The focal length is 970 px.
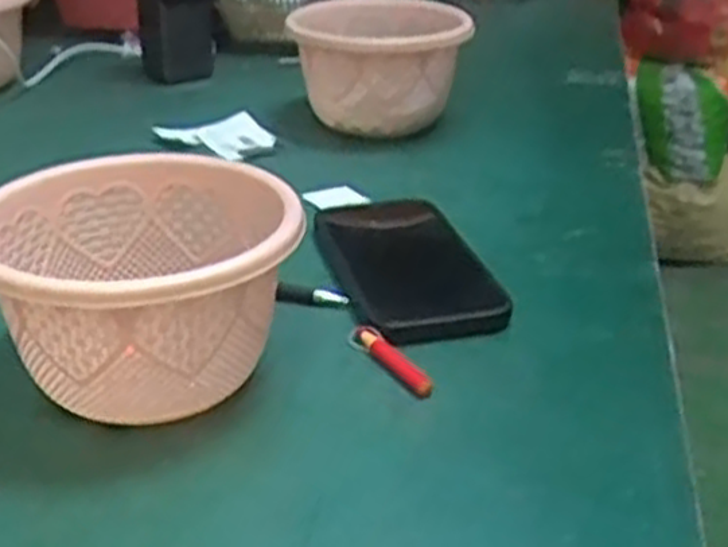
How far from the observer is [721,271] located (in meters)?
2.190

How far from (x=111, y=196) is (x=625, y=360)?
0.900 feet

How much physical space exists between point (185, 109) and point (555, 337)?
0.419m

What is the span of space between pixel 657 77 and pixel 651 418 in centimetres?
155.2

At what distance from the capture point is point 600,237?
605mm

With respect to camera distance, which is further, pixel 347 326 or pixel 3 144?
pixel 3 144

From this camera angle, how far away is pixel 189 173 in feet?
1.585

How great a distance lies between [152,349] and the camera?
396mm

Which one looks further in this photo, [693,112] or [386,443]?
[693,112]

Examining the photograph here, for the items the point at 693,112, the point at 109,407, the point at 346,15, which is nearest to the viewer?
the point at 109,407

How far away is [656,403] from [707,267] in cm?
184.4

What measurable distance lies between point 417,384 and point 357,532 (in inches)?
3.61

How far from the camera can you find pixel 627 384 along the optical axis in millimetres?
480

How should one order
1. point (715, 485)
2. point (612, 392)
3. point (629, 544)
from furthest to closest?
point (715, 485)
point (612, 392)
point (629, 544)

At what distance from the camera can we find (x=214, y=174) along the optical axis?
1.571ft

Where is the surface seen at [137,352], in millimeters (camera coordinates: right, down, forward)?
(-92, 32, 397)

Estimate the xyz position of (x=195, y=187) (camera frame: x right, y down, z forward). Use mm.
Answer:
(-84, -43, 486)

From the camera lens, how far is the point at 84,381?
407 mm

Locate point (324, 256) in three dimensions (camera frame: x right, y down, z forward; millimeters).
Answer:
(-23, -10, 573)

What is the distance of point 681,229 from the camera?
214.7 cm

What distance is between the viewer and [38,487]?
39.5 centimetres

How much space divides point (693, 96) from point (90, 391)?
1.850 metres

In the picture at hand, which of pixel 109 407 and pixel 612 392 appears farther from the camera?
pixel 612 392
